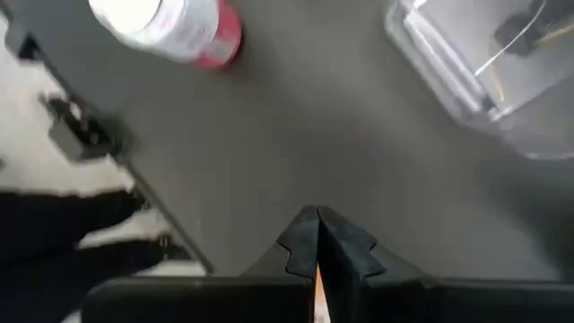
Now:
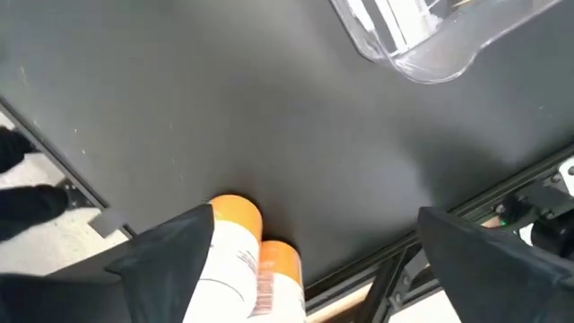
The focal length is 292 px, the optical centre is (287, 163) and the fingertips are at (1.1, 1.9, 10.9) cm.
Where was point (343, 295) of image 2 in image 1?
out of view
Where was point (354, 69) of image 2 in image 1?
[448, 139]
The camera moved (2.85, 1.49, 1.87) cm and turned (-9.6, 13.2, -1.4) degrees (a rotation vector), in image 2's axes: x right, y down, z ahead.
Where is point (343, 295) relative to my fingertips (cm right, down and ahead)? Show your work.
Match in image 1: out of view, so can't triangulate
Depth by eye ~ 33.0 cm
Right of the camera ~ 6.3 cm
Down from the camera ~ 15.1 cm
Offset = (right, down, depth) - fingertips = (6.3, 15.1, 33.0) - (1.1, 1.9, 10.9) = (5.2, 13.2, 22.1) cm
Between the fingers? no
